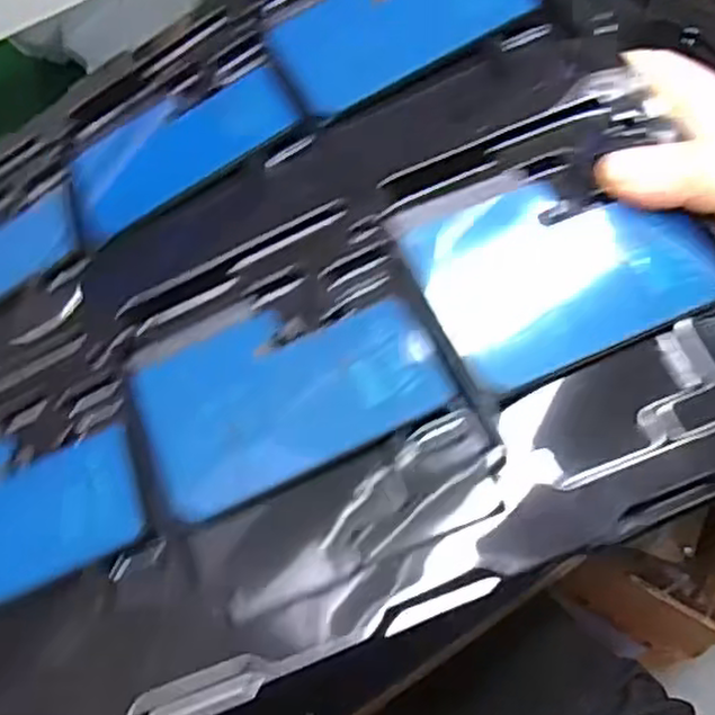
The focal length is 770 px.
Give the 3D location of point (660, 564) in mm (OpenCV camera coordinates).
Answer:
(381, 269, 1006)

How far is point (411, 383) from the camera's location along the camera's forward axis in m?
0.238

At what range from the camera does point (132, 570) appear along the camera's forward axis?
0.715ft

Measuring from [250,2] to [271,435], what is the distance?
0.662 ft

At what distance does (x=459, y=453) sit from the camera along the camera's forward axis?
0.758 ft

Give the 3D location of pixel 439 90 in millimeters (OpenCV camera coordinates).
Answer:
(28, -97, 292)

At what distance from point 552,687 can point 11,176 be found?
1.474 feet

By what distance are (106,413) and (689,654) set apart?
860 millimetres

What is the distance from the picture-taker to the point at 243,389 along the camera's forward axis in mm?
244

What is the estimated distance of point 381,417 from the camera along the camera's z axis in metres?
0.234

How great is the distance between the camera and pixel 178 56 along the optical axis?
337 mm

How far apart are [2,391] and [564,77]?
0.761 feet

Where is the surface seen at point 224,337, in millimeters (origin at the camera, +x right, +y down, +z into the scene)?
(-46, -6, 257)

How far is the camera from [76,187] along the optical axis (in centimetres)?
32.2

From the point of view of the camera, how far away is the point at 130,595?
21.5 centimetres

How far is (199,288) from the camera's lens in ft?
0.883
